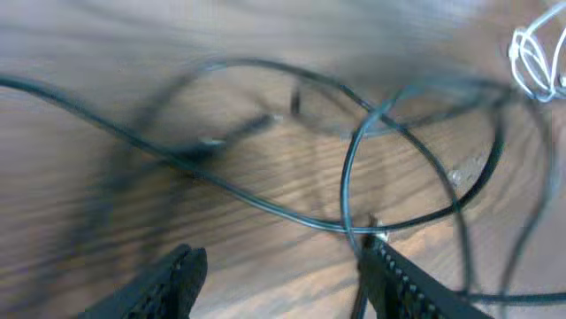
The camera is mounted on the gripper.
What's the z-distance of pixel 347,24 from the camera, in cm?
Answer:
28.0 cm
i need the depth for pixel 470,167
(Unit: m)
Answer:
0.280 m
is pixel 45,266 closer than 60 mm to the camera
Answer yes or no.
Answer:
no
